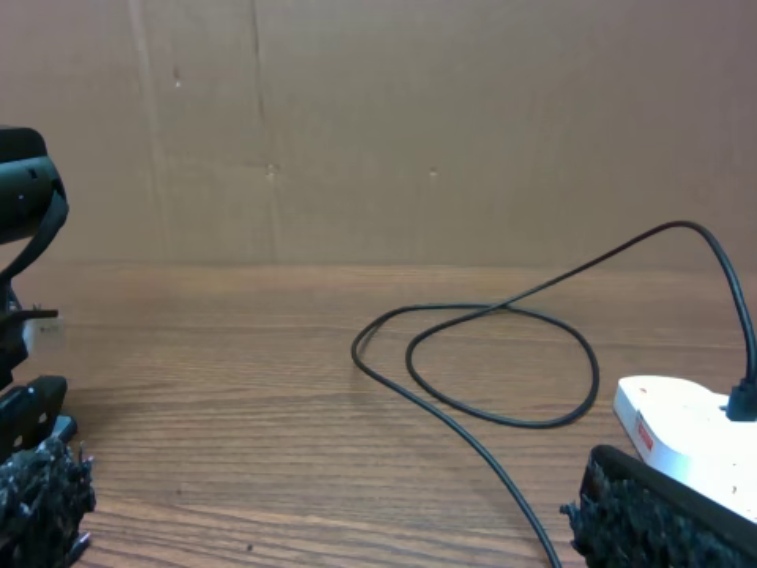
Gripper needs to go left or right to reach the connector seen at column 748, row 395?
Right.

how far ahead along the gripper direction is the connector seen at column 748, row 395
6.7 in.

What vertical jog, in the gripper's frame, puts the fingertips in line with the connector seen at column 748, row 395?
Down: 4.4 in.

